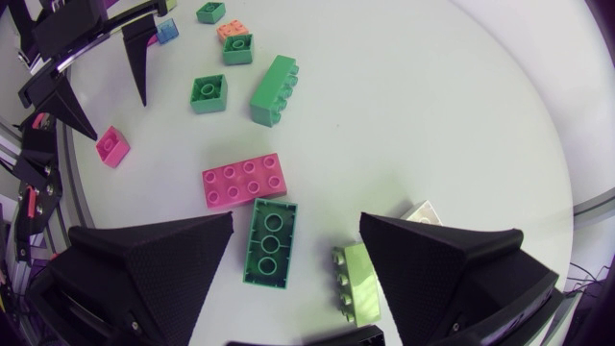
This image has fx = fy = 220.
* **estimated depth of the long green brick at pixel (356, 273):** 131 millimeters
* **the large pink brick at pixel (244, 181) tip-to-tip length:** 62 millimeters
